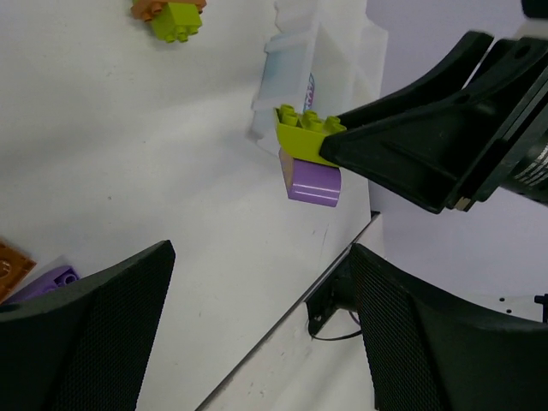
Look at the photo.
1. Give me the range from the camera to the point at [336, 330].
Roughly 0.713m.
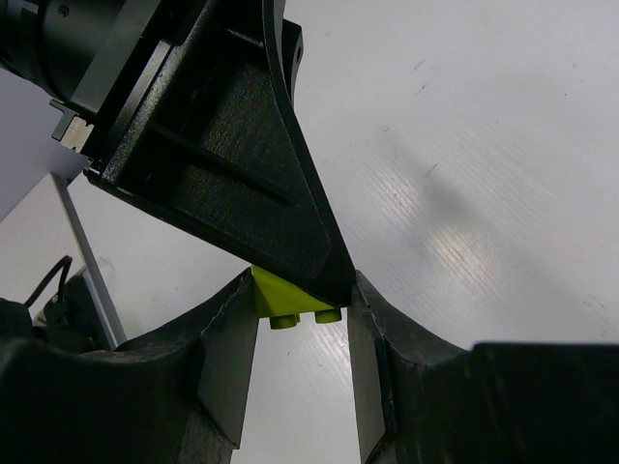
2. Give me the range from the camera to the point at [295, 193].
Roughly 0.118m.
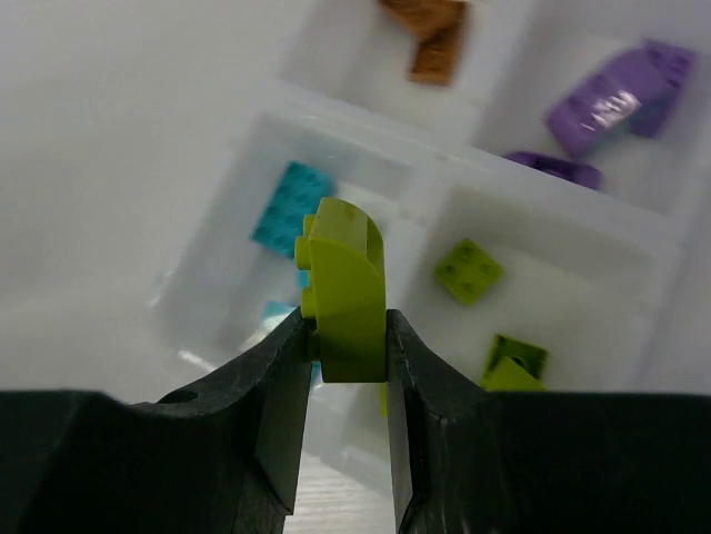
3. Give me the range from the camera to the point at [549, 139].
Roughly 0.293m.
